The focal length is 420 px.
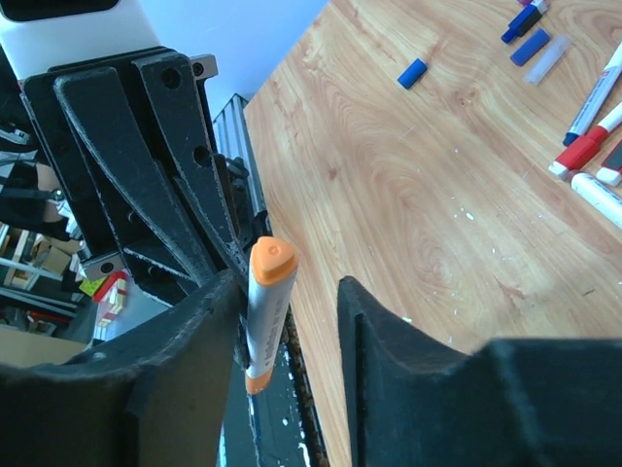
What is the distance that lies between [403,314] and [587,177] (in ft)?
0.550

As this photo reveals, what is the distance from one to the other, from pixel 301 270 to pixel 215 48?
515 mm

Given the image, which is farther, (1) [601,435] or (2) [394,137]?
(2) [394,137]

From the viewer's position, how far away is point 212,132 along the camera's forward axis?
0.187m

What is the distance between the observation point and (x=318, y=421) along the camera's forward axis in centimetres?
38.5

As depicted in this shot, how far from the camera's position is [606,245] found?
0.858 feet

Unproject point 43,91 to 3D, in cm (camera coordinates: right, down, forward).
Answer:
(-9.9, -5.2, 15.0)

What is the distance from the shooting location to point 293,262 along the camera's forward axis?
10.8 centimetres

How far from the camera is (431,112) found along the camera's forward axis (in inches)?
16.46

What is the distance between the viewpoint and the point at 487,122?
363 millimetres

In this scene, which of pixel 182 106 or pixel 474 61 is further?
pixel 474 61

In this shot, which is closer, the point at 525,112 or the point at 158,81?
the point at 158,81

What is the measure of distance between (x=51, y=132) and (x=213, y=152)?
64 millimetres

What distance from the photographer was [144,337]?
0.086 meters

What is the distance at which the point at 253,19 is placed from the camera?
74.8 cm

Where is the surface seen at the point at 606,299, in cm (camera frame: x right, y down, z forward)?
(17.8, 3.9, 25.1)

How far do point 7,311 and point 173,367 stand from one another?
5.040 m

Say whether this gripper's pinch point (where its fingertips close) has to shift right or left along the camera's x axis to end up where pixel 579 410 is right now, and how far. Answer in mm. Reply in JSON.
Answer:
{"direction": "right", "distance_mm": 29}

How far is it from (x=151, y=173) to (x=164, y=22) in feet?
2.259

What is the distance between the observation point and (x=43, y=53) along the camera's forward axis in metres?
0.154

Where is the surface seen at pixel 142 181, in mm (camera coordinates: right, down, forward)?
(-65, -20, 158)

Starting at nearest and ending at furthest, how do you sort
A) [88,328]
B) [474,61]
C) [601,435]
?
[601,435] → [474,61] → [88,328]

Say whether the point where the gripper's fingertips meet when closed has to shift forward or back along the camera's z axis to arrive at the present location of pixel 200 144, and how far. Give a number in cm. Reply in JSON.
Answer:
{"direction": "forward", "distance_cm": 2.1}

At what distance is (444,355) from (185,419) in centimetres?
5.0

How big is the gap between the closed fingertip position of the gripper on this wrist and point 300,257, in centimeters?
33.7

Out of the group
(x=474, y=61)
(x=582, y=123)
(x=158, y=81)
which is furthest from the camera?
(x=474, y=61)

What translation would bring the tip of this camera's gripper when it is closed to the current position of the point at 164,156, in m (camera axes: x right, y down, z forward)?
(-0.051, -0.048, 0.018)
